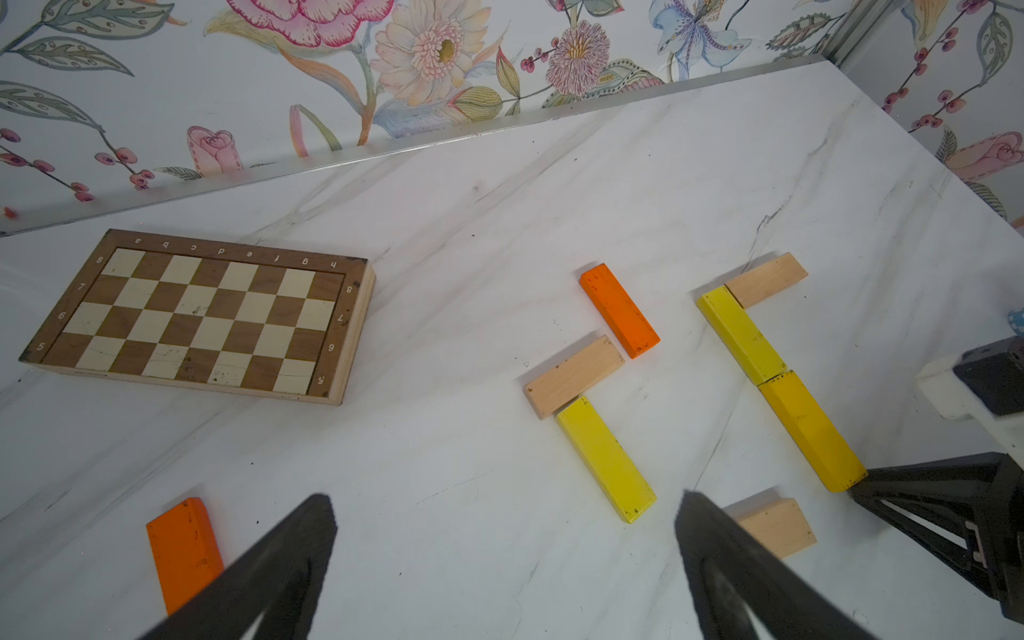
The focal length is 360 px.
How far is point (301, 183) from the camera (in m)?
0.400
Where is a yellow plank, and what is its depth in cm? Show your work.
Pixel: (627, 489)
Endpoints: (590, 471), (622, 448)
Size in the image = sqrt((622 - 590)**2 + (471 - 448)**2) = 39 px
Real size ~ 3.0 cm
Depth = focal length * real size / size in the image = 360 * 3.0 / 39 = 27.7 cm
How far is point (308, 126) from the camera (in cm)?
41.8
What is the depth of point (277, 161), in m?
0.436
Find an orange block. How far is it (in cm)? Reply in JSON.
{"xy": [186, 554], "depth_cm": 24.2}
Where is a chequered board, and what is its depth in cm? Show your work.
Pixel: (197, 318)
Endpoints: (189, 385), (206, 241)
Size in the image = sqrt((206 - 189)**2 + (385 - 241)**2) = 145 px
Real size ~ 12.5 cm
Depth = focal length * real size / size in the image = 360 * 12.5 / 145 = 31.0 cm
